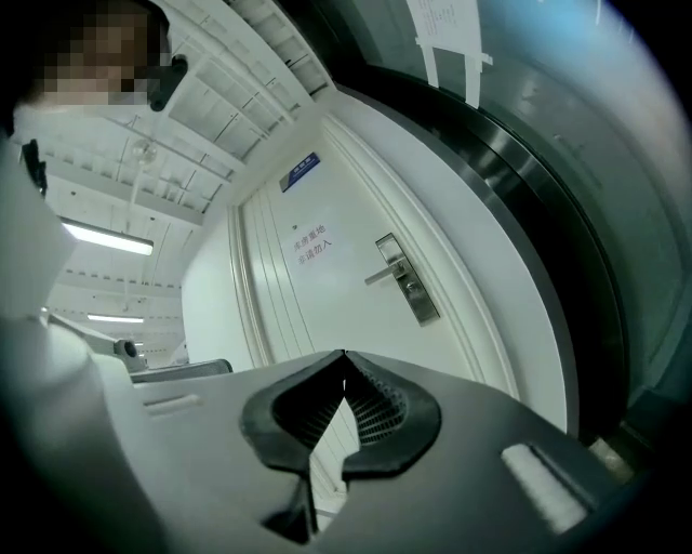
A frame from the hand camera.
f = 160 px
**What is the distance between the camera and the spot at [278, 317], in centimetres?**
75.7 cm or so.

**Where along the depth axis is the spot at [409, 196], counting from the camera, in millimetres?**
Roughly 522 mm from the viewpoint.

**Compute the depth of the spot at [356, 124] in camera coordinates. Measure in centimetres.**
The depth is 72.7 cm.

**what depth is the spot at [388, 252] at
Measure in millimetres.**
Approximately 575 mm.

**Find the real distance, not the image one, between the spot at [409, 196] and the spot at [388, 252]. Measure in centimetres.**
I get 21.4 cm.

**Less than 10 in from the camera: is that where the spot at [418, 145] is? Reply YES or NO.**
NO

